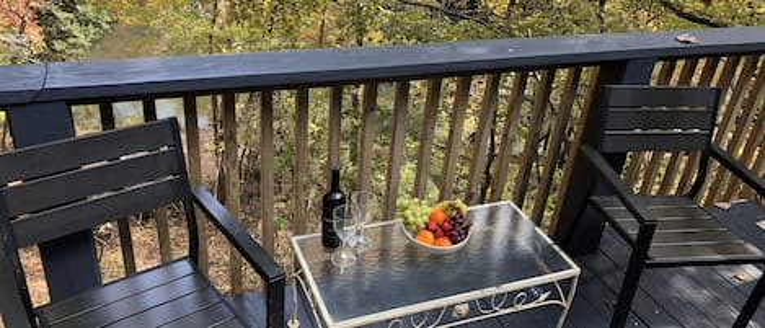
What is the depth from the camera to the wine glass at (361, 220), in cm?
197.1
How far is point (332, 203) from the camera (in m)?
1.930
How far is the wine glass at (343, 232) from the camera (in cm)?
194.5
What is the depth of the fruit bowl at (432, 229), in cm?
203.5
